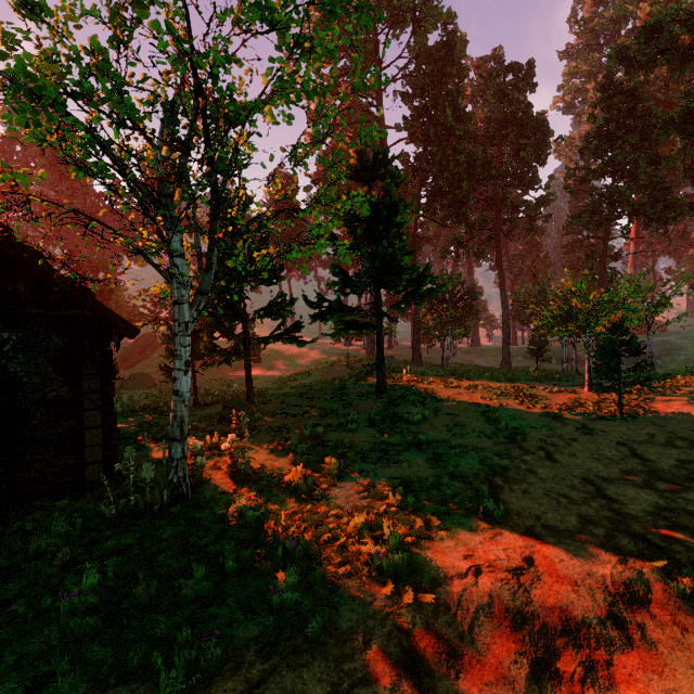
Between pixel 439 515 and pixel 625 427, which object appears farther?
pixel 625 427

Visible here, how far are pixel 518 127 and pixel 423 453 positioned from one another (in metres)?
35.2

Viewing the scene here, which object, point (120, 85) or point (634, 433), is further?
point (634, 433)

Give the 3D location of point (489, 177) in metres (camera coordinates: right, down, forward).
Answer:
(13.43, -15.99, 32.69)

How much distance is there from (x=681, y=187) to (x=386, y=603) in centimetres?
6309

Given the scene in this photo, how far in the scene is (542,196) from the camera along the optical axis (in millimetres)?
32031

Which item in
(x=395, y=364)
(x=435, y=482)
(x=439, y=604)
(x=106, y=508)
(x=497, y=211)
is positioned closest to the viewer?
(x=439, y=604)

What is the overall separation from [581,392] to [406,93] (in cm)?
3158

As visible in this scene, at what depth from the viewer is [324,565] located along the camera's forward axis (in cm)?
480

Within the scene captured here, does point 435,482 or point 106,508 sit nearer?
point 106,508

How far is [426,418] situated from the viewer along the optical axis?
1266 centimetres

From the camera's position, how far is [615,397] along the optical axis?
49.2 ft

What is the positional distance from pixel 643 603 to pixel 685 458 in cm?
611

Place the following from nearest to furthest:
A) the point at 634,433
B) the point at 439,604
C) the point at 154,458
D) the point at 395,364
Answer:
the point at 439,604 < the point at 154,458 < the point at 634,433 < the point at 395,364

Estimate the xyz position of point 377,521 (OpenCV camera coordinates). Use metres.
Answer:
(0.50, 2.84, 5.65)

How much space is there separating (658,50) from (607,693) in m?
35.9

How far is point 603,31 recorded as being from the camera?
5397cm

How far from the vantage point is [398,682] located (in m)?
3.43

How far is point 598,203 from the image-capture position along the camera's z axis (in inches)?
1085

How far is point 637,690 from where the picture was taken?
11.4 feet

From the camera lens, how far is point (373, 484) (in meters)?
7.63

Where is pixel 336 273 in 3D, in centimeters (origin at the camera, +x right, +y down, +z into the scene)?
(-50, -357, 1692)

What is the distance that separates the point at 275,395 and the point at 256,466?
42.9ft
